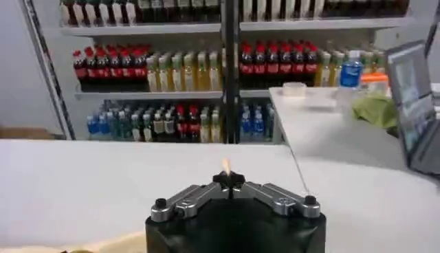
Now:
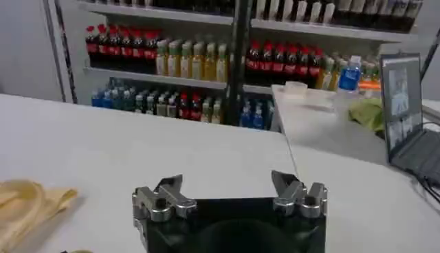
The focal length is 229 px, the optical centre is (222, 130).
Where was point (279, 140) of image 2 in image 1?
[284, 155]
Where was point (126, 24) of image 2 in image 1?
[114, 43]
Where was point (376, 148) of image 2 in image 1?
[390, 150]
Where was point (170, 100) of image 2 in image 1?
[167, 116]
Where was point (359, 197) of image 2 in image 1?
[383, 216]
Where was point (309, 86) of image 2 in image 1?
[307, 86]
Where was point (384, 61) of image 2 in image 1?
[389, 57]
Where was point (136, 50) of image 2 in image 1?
[126, 69]
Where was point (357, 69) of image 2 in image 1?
[357, 63]
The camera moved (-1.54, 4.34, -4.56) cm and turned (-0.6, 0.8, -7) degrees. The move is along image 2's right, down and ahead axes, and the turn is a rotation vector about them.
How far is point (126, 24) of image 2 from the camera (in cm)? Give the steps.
In image 1: (114, 43)
Lens distortion: small
With the camera's turn undone = (114, 43) rotated by (0.6, -0.8, 7) degrees = (121, 27)
Parallax in x = 121 − 126 = -5 px, too small to triangulate
Depth ≈ 157.2 cm
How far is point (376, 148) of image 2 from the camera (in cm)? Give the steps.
In image 1: (390, 150)
Lens distortion: small
With the camera's turn undone = (390, 150) rotated by (0.6, -0.8, 7) degrees = (381, 167)
Parallax in y = 167 − 148 = 19 px
Pixels from centre = 167 − 130 = 37 px
Depth = (focal length × move down − pixels from centre × move ahead) ÷ parallax = (229 × 4.34 − 37 × (-4.56)) ÷ 19 = (993.86 − (-168.72)) ÷ 19 = 1162.58 ÷ 19 = 61.2 cm
